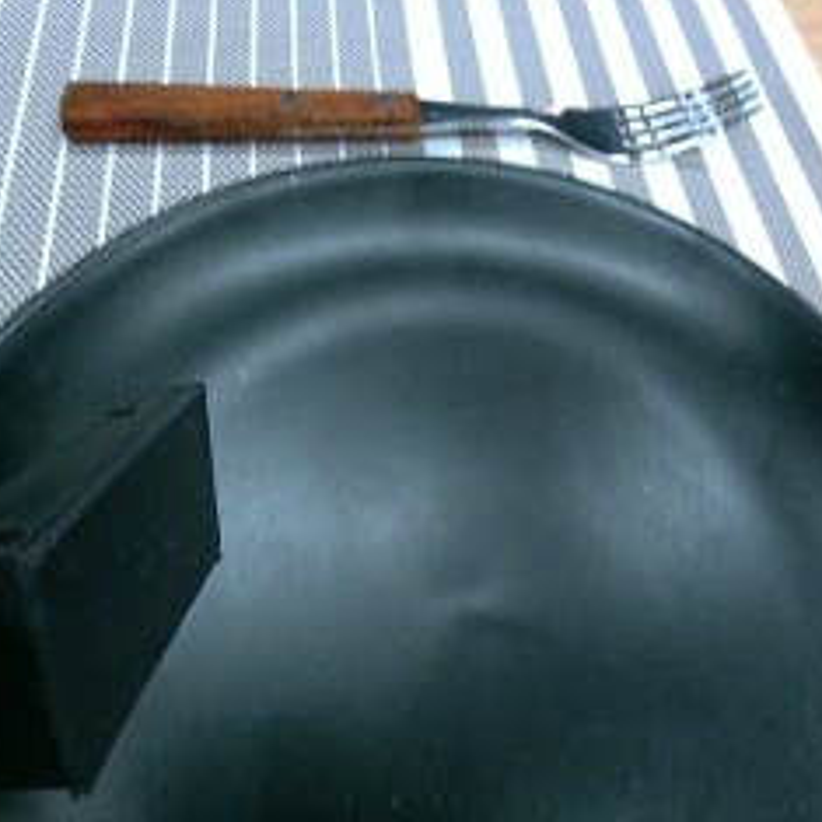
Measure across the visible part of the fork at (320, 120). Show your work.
Physical span ≈ 21.4 cm
Endpoints: (64, 125), (753, 114)
Span in pixels = √((753 − 64)² + (125 − 114)²) = 689 px
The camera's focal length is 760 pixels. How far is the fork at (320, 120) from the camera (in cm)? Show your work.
Depth = focal length × physical span ÷ span in pixels = 760 × 21.4 ÷ 689 = 23.6 cm
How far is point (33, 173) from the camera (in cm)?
20.2
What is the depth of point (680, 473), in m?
0.18
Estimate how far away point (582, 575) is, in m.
0.16
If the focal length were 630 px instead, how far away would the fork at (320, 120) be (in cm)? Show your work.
Depth = focal length × physical span ÷ span in pixels = 630 × 21.4 ÷ 689 = 19.6 cm
